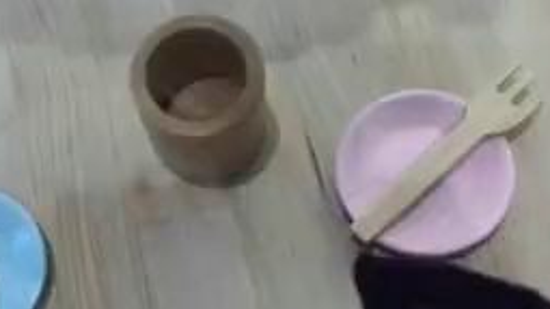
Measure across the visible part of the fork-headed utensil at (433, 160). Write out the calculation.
Physical span: about 10.4 cm
Opposite edges: (353, 221), (533, 87)
Span in the image = sqrt((533 - 353)^2 + (221 - 87)^2) = 224 px
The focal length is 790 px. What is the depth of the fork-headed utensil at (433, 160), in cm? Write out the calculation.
Depth = focal length * physical span / span in the image = 790 * 10.4 / 224 = 36.7 cm
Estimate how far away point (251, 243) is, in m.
0.37
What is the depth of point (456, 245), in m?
0.35
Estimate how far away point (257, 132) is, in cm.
35.9
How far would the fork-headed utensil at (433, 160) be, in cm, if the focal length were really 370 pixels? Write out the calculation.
Depth = focal length * physical span / span in the image = 370 * 10.4 / 224 = 17.2 cm
